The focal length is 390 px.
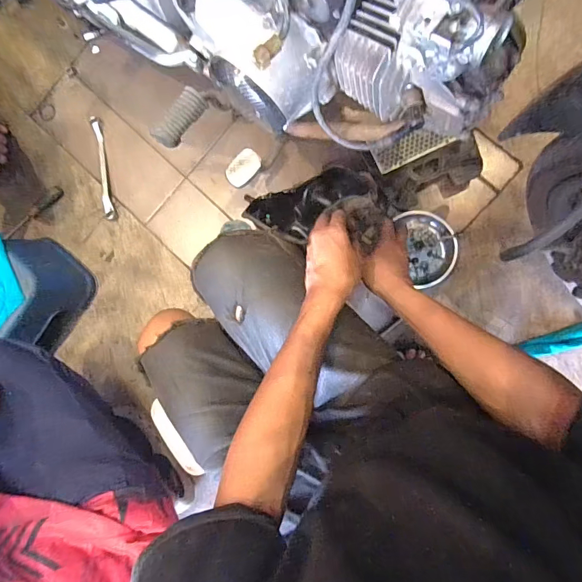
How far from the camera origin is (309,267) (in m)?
0.503

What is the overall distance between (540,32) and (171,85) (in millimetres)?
808

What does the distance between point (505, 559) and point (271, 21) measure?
54.3 cm

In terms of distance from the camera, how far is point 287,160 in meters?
0.869

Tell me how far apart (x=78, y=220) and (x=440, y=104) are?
833 mm

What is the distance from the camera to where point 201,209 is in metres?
0.895

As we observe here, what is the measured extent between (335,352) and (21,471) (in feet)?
1.684

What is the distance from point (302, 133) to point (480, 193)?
0.413 metres

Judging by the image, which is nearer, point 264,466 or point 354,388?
point 264,466

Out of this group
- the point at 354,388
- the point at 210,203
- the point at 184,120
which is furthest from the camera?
the point at 210,203

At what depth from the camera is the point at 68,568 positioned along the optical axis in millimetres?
559

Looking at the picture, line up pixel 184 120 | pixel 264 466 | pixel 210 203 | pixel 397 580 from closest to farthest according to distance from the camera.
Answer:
pixel 397 580, pixel 264 466, pixel 184 120, pixel 210 203

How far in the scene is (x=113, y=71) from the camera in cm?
93.4

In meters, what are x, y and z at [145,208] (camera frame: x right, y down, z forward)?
(-0.337, -0.191, 0.907)

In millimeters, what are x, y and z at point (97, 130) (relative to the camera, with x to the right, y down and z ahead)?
(-459, -380, 929)

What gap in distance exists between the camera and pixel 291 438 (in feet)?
1.295

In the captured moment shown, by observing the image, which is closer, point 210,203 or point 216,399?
point 216,399

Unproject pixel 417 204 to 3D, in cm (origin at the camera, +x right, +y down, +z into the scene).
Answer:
(26.0, -17.8, 80.4)

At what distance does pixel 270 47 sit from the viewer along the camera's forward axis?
1.361 feet

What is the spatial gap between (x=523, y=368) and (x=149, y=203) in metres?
0.807

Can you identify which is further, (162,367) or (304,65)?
(162,367)

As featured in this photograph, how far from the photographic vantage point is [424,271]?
790mm

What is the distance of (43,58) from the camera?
3.140 ft
